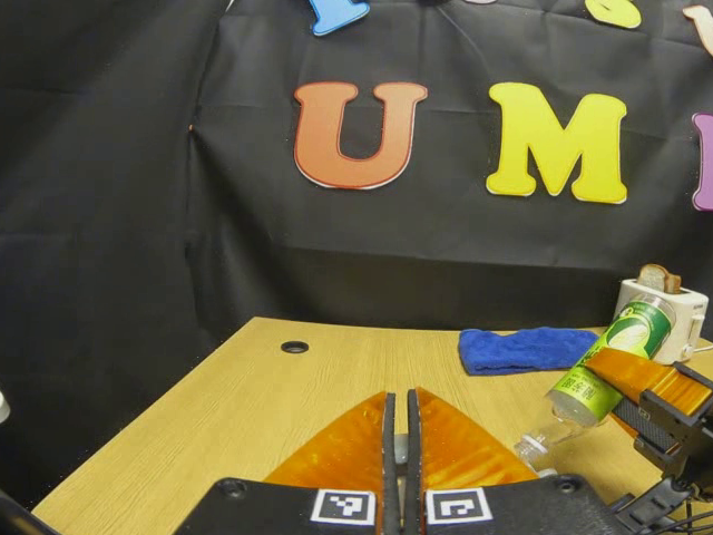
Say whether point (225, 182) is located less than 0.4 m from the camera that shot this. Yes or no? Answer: no
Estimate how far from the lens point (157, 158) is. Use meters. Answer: I'd estimate 0.714 m.
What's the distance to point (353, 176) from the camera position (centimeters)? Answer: Roughly 75.4 cm from the viewpoint.
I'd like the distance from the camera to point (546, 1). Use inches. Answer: 23.2 in, roughly.
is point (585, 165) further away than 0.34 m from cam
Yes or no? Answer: yes
